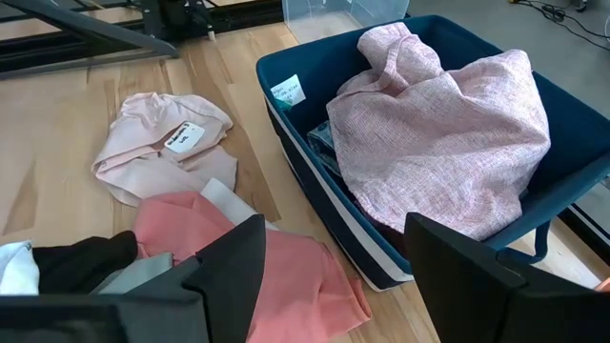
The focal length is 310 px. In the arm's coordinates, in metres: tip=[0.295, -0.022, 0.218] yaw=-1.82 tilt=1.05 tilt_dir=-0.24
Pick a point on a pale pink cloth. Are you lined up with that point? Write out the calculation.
Pale pink cloth: pixel (438, 133)
Going straight down, the gripper lands: below the picture
Offset right in the picture ~ 0.111 m
Offset up in the picture ~ 0.167 m
Picture right, in the arm's axes = (cos(yaw), sin(yaw)) = (cos(-1.82), sin(-1.82)) = (-0.247, -0.969)
Picture up, in the arm's axes = (-sin(yaw), cos(yaw)) = (0.969, -0.247)
Move = offset right * picture right + offset up * picture up = 0.111 * (-0.247, -0.969) + 0.167 * (0.969, -0.247) = (0.134, -0.149) m
Target = tip + move = (0.295, -0.022) + (0.134, -0.149) = (0.429, -0.171) m
Length of the move = sqrt(0.134**2 + (-0.149)**2) = 0.200 m
Lined up (within 0.02 m)? 0.200 >= 0.02, so no
